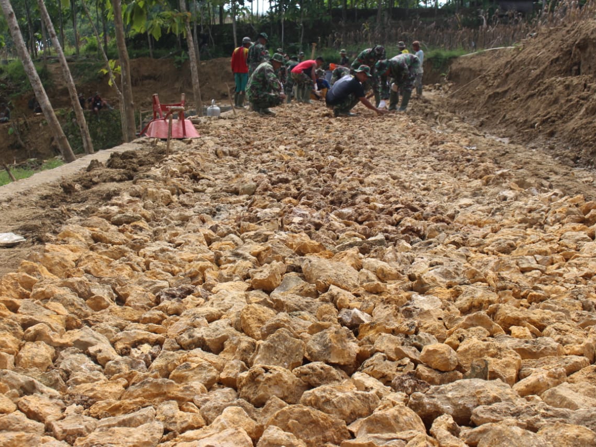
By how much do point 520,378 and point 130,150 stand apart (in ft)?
18.5

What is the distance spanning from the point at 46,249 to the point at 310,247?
1499 mm

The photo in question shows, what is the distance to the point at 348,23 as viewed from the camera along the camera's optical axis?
90.1 ft

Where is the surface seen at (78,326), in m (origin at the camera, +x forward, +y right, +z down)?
(2.54, -0.95, 0.44)

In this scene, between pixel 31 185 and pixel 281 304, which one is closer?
pixel 281 304

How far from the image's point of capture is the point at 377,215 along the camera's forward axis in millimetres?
4432

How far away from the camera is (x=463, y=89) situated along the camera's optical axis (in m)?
13.4

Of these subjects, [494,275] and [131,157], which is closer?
[494,275]

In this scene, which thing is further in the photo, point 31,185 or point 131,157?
point 131,157

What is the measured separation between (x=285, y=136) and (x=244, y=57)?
14.0ft

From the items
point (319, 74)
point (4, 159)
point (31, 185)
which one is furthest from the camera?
point (4, 159)

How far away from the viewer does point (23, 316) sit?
2417 millimetres

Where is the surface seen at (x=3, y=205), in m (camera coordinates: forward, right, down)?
(4.47, -2.23, -0.14)

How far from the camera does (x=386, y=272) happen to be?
3.25 metres

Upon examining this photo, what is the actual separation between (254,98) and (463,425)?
901 cm

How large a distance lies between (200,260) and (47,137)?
1952cm

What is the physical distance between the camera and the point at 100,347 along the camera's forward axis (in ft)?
7.62

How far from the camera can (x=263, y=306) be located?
2.67m

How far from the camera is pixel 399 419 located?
5.99 feet

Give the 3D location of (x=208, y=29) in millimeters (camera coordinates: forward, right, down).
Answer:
(26900, -4038, -8808)

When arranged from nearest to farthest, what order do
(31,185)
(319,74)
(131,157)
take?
(31,185)
(131,157)
(319,74)

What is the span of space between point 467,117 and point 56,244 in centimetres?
926

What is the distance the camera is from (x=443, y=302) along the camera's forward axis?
2.83 metres
